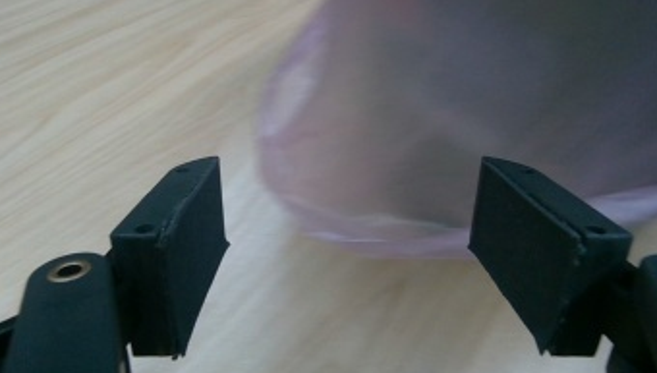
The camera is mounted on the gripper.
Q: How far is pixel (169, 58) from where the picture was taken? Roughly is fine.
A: About 30 cm.
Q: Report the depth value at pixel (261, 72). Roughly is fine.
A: About 29 cm.
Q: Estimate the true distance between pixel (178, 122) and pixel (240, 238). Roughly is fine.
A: About 10 cm.
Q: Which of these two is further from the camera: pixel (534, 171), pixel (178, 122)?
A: Pixel (178, 122).
